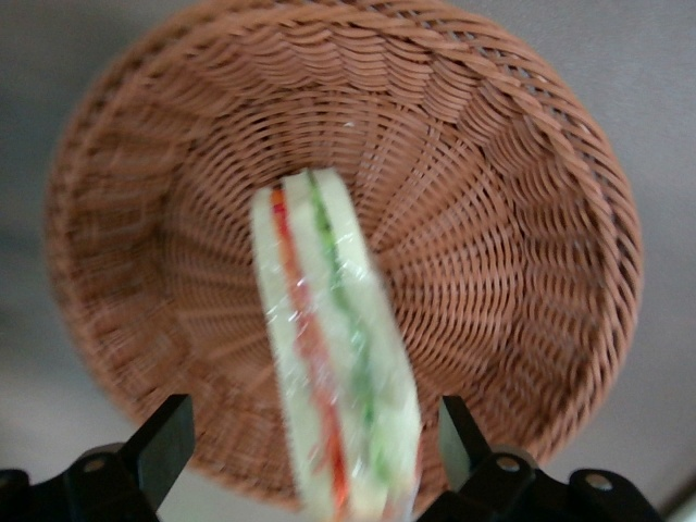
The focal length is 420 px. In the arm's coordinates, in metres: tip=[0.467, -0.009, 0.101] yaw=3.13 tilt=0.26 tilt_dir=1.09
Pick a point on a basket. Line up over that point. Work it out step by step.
Basket: at (511, 196)
Where the gripper would land: (320, 398)
Offset right in the image ≈ 0.085 m
Offset up in the image ≈ 0.061 m
Image right, in the arm's axes = (cos(yaw), sin(yaw)) = (cos(3.13), sin(3.13)) = (-1.000, 0.012)
Image up, in the arm's axes = (-sin(yaw), cos(yaw)) = (-0.012, -1.000)
Move = offset right · image right + offset up · image up = 0.085 · (-1.000, 0.012) + 0.061 · (-0.012, -1.000) = (-0.086, -0.060) m
New position = tip + move = (0.467, -0.009) + (-0.086, -0.060) = (0.381, -0.069) m
Distance to move = √((-0.086)² + (-0.060)²) = 0.105 m
Already lined up (within 0.02 m)? 0.105 ≥ 0.02, so no
